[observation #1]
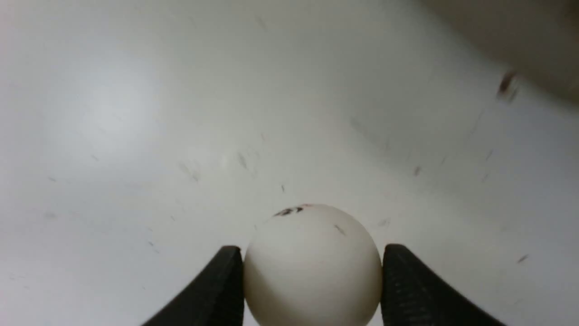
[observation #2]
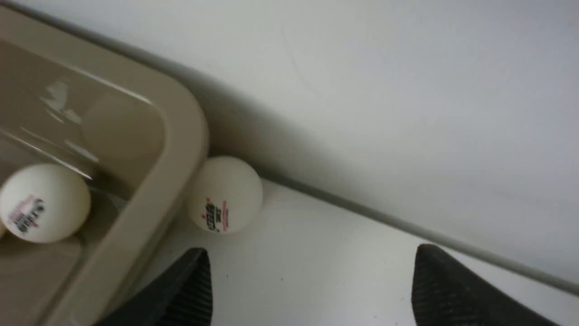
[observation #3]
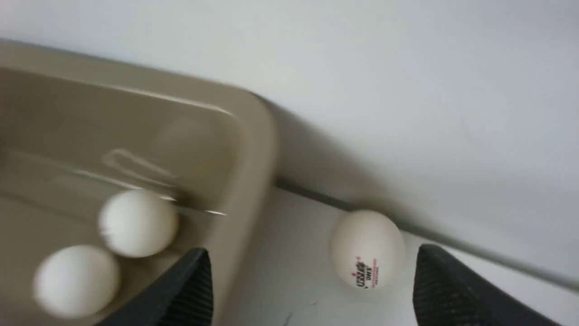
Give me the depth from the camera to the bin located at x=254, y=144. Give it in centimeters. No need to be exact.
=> 17 cm
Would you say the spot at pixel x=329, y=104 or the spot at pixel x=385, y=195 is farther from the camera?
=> the spot at pixel x=385, y=195
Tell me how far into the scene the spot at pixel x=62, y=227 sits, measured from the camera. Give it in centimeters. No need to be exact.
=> 27 cm
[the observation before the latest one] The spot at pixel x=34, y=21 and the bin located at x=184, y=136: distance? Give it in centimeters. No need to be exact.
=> 8 cm
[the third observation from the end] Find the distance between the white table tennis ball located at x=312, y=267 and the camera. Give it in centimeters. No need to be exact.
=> 10 cm
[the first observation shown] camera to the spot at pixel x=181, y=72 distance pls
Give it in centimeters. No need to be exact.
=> 19 cm
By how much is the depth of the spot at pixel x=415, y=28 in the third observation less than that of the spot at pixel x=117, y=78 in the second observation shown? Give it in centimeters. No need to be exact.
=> 4 cm
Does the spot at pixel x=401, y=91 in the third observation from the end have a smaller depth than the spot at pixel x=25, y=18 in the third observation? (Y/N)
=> Y
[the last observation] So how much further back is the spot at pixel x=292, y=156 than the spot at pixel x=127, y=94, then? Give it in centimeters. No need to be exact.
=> 3 cm
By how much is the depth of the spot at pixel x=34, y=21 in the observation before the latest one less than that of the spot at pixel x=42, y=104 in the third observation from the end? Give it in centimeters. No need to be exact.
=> 4 cm
